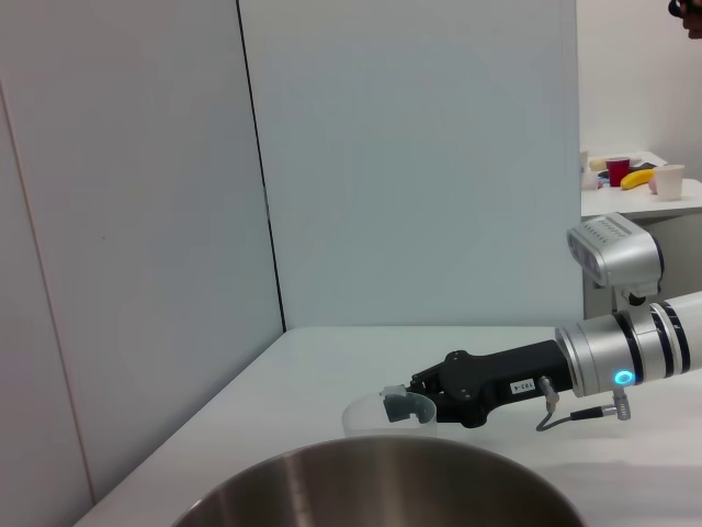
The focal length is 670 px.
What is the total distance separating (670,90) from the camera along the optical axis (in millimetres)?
2266

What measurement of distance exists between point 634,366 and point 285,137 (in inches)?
20.92

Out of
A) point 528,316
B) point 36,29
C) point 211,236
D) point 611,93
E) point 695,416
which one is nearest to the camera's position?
point 36,29

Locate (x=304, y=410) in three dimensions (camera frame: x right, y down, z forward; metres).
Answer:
(-0.041, 0.149, 0.690)

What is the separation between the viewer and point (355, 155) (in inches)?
33.32

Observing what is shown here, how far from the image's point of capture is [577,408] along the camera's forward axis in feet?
2.038

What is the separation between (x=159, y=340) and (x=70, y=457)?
0.146 meters

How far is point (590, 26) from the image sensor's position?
2.286 meters

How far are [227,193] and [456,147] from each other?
0.924 ft

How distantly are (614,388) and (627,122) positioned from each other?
6.843 feet

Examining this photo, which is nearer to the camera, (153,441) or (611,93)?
(153,441)

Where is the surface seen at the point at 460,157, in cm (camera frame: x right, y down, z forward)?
(14.1, -13.2, 81.3)

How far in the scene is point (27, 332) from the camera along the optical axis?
1.666 feet

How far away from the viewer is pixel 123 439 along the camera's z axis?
0.610 metres

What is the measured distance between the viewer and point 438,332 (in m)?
0.859

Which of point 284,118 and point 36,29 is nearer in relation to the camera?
point 36,29

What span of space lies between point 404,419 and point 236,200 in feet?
1.327

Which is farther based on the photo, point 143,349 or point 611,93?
point 611,93

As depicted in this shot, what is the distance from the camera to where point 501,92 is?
30.63 inches

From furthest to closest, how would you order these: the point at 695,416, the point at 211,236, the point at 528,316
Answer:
1. the point at 528,316
2. the point at 211,236
3. the point at 695,416

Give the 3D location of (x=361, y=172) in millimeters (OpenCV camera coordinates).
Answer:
(23, -119, 851)

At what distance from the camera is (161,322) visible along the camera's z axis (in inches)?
26.28

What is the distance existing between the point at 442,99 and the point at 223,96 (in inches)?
10.23
